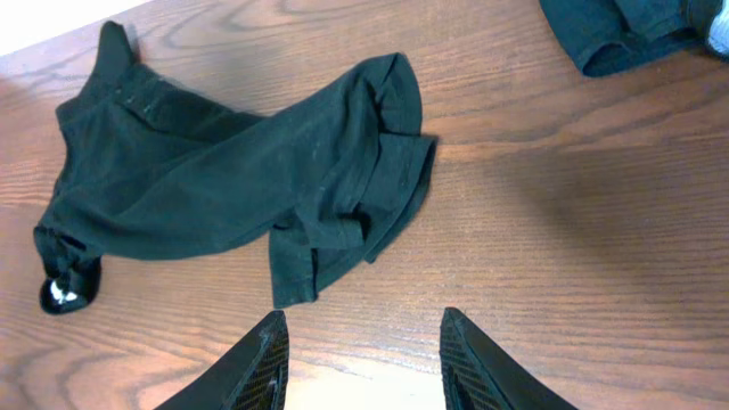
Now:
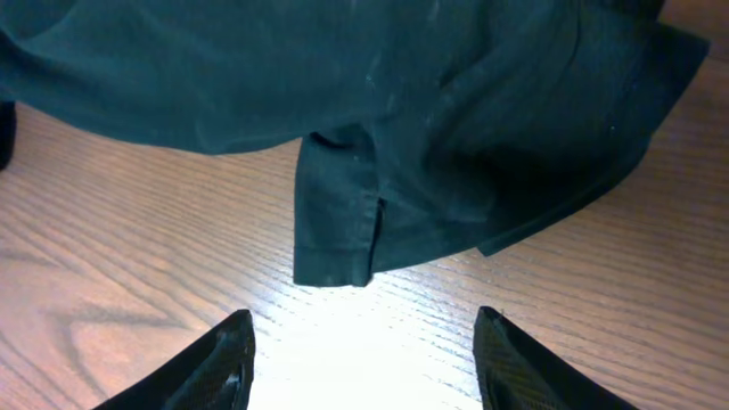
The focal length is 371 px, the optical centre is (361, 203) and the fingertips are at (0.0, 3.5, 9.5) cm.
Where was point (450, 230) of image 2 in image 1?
[348, 255]
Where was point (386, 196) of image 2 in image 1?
[313, 245]
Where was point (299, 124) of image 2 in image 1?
[261, 219]
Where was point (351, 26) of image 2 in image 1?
[278, 168]
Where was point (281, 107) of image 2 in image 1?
[256, 216]
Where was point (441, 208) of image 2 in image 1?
[339, 243]
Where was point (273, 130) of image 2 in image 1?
[250, 225]
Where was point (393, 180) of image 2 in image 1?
[313, 235]
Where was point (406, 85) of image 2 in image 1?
[305, 187]
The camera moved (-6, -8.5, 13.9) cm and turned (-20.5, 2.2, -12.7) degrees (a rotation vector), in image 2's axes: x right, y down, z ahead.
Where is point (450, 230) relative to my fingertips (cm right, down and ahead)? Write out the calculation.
Match in image 1: (348, 255)
Lens distortion: small
Corrected for the turn = (348, 255) rotated by (20.5, -2.2, 12.7) degrees = (337, 116)
Shift in y = 116 - 230 = -114 px
Pixels from centre = 116 - 203 = -87 px
Depth = (focal length * move down - pixels from centre * move ahead) / shift = (371 * (-8.5) - (-87) * 13.9) / (-114) = (-3153.5 - (-1209.3)) / (-114) = -1944.2 / (-114) = 17.1 cm
Right of the camera = (x - centre x) * depth / focal length = (450 - 361) * 17.1 / 371 = 4.1 cm
Down from the camera = (y - centre y) * depth / focal length = (230 - 203) * 17.1 / 371 = 1.2 cm
Offset = (right, down, depth) - fingertips = (4.1, 1.2, 17.1) - (0.0, 3.5, 9.5) = (4.1, -2.3, 7.6) cm
Between the fingers? no
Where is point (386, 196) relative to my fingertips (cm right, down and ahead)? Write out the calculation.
Match in image 1: (313, 245)
Lens distortion: small
Corrected for the turn = (313, 245) rotated by (20.5, -2.2, 12.7) degrees = (304, 97)
Shift in y = 97 - 196 = -99 px
Pixels from centre = 97 - 203 = -106 px
Depth = (focal length * move down - pixels from centre * move ahead) / shift = (371 * (-8.5) - (-106) * 13.9) / (-99) = (-3153.5 - (-1473.4)) / (-99) = -1680.1 / (-99) = 17.0 cm
Right of the camera = (x - centre x) * depth / focal length = (386 - 361) * 17.0 / 371 = 1.1 cm
Down from the camera = (y - centre y) * depth / focal length = (196 - 203) * 17.0 / 371 = -0.3 cm
Offset = (right, down, depth) - fingertips = (1.1, -0.3, 17.0) - (0.0, 3.5, 9.5) = (1.1, -3.8, 7.5) cm
Between the fingers? no
